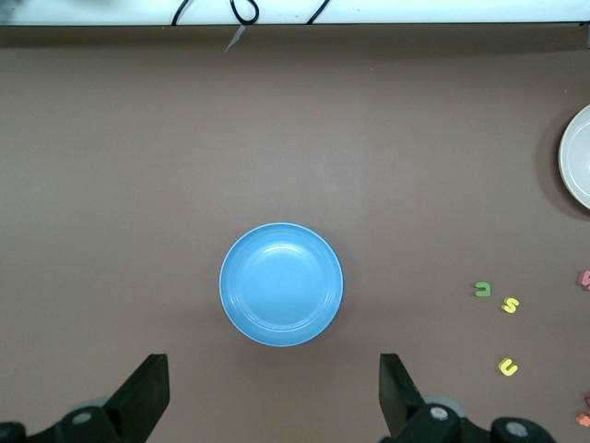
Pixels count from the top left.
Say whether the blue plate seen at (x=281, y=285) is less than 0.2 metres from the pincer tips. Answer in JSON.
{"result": false}

